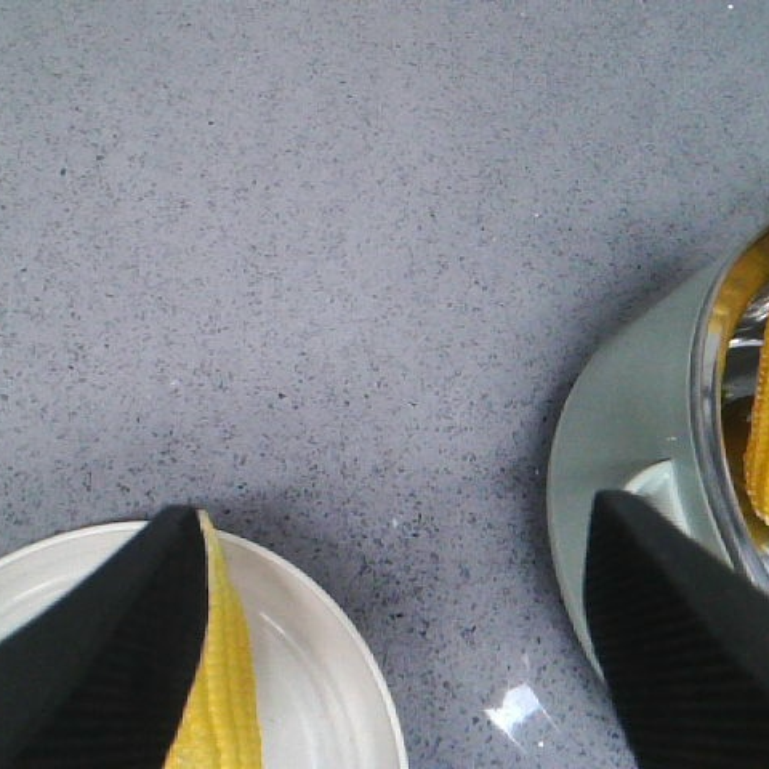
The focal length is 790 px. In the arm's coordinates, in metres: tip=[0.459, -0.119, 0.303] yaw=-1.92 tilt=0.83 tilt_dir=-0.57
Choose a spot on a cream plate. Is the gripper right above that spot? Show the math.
Cream plate: at (326, 704)
Spot straight below the gripper: (256, 647)
Error right in the picture ≈ 0.031 m
Error up in the picture ≈ -0.018 m
Picture right, in the arm's axes = (cos(yaw), sin(yaw)) = (cos(-1.92), sin(-1.92)) = (-0.342, -0.940)
Picture up, in the arm's axes = (-sin(yaw), cos(yaw)) = (0.940, -0.342)
Move = error right * picture right + error up * picture up = 0.031 * (-0.342, -0.940) + (-0.018) * (0.940, -0.342) = (-0.028, -0.023) m
New position = tip + move = (0.459, -0.119) + (-0.028, -0.023) = (0.431, -0.142) m
Distance to move = sqrt((-0.028)^2 + (-0.023)^2) = 0.036 m
Lined up (within 0.02 m)? 0.036 >= 0.02, so no
